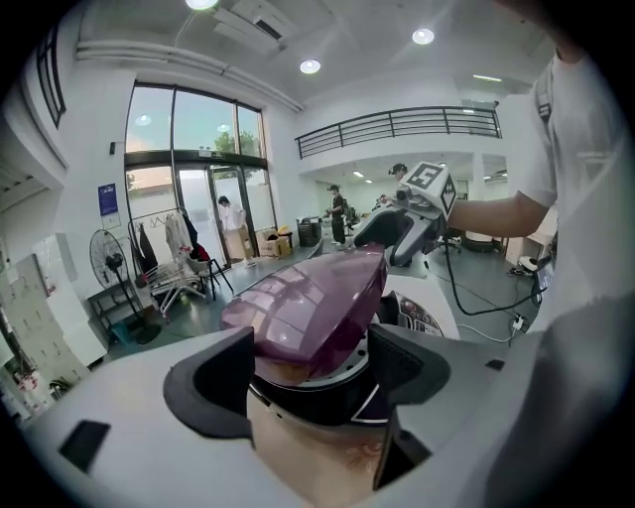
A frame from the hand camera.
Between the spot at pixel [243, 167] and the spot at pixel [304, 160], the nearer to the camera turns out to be the spot at pixel [243, 167].
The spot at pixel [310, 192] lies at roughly 5.47 metres from the camera.
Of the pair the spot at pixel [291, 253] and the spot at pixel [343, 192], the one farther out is the spot at pixel [343, 192].
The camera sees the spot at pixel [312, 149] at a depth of 4.40 metres.
